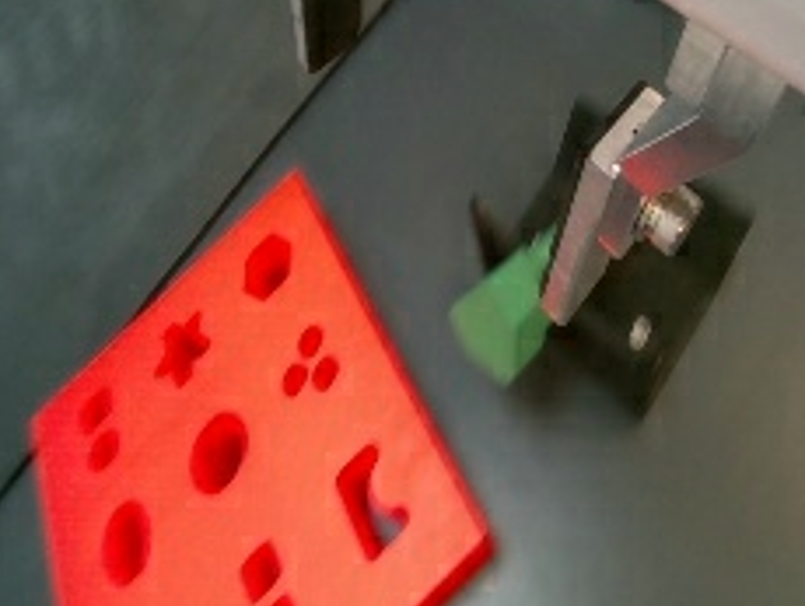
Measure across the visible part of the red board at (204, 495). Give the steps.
Actual size ≈ 24.1 cm
Endpoints: (52, 576), (412, 387)
Apparent size = √((412 - 52)² + (576 - 387)²) = 407 px
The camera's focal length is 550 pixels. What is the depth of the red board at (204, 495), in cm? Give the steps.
Depth = focal length × actual size / apparent size = 550 × 24.1 / 407 = 32.6 cm
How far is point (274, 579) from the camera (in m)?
0.323
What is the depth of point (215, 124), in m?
0.456
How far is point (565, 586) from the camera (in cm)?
30.3
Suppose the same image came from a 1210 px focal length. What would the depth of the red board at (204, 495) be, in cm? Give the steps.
Depth = focal length × actual size / apparent size = 1210 × 24.1 / 407 = 71.6 cm
